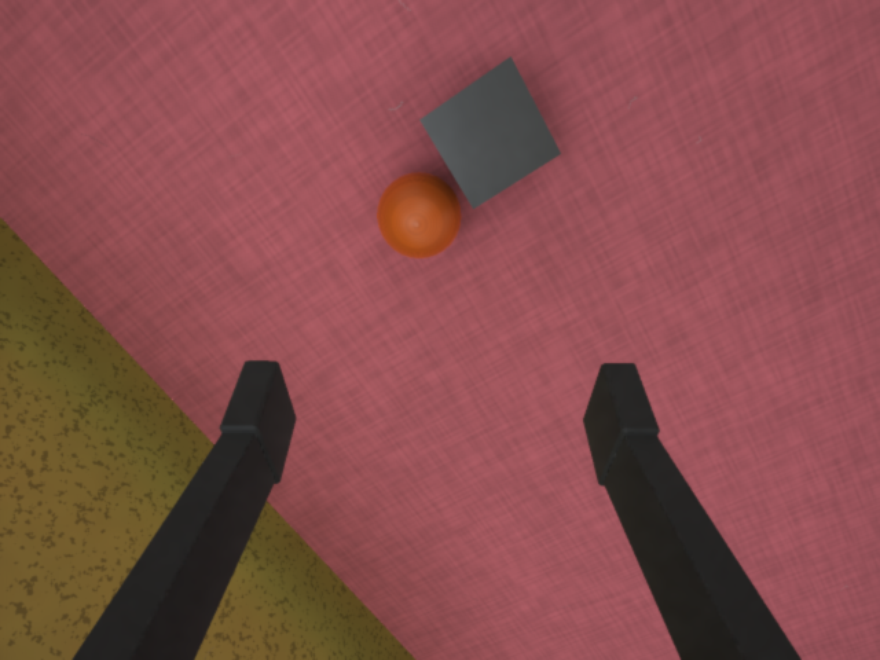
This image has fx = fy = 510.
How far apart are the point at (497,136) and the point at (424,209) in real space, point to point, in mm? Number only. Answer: 46
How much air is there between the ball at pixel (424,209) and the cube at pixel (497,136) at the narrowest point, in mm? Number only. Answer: 5
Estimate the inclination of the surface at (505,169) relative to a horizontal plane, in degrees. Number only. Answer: 0
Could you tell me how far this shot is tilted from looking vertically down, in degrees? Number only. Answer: 23
